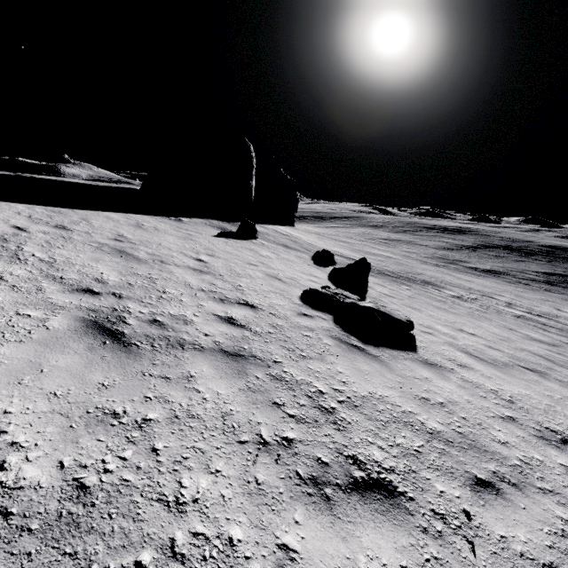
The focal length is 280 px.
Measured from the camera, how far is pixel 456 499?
271cm

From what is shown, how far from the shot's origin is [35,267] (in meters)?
4.97

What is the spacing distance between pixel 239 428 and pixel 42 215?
31.2 feet

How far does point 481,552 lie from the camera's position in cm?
227

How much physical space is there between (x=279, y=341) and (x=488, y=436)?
3255 mm

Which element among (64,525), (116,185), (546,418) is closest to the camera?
(64,525)

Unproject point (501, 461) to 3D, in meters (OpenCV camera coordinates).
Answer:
(2.66, 2.16, 3.47)

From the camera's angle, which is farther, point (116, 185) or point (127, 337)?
point (116, 185)

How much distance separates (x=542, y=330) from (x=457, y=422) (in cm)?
1444

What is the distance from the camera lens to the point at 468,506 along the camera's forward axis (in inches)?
105

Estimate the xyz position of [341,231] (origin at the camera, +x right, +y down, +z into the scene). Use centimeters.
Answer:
(1002, -924, 4972)

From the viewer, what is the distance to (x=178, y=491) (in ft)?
6.78

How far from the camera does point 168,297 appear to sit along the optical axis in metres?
5.33

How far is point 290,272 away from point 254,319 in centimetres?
539

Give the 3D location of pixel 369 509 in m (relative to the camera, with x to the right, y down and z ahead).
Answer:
(0.71, 1.87, 2.35)

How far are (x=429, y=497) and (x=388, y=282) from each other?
1485 cm

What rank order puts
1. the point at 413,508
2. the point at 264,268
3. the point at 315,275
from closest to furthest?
the point at 413,508 < the point at 264,268 < the point at 315,275

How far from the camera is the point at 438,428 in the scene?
12.3 ft

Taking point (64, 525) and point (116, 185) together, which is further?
point (116, 185)

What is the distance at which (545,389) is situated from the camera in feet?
21.7

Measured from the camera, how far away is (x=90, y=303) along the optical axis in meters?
4.32

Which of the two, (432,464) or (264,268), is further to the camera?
(264,268)

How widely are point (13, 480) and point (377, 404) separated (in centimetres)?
366
